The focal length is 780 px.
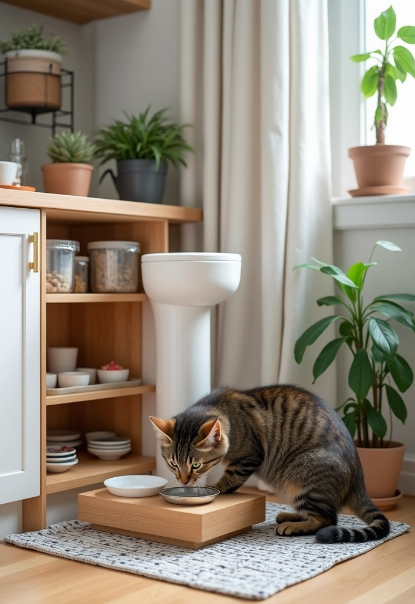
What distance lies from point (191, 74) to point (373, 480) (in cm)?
177

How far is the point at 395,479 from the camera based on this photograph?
277 centimetres

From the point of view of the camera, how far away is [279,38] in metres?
2.95

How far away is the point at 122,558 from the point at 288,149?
5.42 ft

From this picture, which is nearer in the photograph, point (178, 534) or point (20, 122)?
point (178, 534)

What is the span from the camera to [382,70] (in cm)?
305

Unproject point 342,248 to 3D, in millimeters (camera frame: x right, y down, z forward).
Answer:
(544, -216, 3162)

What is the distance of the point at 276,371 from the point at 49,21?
188cm

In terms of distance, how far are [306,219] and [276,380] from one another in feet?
2.07

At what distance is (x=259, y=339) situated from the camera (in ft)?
10.5

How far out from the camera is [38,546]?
2.28 metres

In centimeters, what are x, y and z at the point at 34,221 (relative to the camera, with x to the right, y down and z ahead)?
(-55, -25, 247)

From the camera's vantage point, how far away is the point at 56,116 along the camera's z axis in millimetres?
3506

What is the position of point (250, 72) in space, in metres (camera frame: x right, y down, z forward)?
(0.17, -0.90, 3.08)

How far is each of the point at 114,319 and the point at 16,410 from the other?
807mm

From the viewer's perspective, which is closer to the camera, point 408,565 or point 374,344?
point 408,565

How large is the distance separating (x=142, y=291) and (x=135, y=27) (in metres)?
1.31

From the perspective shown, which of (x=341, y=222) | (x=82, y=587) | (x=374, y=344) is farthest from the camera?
(x=341, y=222)

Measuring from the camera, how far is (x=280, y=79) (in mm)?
2971

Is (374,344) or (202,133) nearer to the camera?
(374,344)

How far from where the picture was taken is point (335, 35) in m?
3.24

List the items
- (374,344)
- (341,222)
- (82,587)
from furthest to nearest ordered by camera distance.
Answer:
(341,222) > (374,344) > (82,587)

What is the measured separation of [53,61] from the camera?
10.5ft
